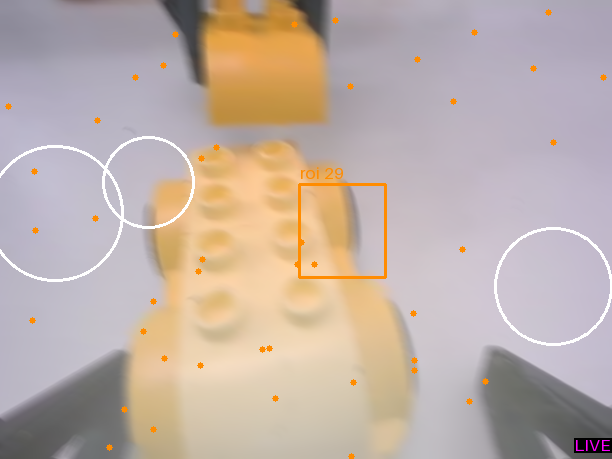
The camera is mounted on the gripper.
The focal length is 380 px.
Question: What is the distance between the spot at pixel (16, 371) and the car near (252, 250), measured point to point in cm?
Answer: 8.2

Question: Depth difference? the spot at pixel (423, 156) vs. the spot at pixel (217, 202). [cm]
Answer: 8.5

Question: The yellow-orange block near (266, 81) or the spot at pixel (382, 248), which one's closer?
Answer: yellow-orange block near (266, 81)

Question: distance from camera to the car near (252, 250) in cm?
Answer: 8.2

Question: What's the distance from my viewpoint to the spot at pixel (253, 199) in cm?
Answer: 9.4

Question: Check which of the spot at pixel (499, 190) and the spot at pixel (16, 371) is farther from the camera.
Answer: spot at pixel (499, 190)

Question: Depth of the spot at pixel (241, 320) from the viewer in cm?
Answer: 6.9

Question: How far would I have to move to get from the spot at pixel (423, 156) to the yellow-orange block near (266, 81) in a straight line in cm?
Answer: 10.1

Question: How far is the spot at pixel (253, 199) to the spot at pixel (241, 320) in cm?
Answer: 3.5

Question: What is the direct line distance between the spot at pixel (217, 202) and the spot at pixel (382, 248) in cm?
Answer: 6.8

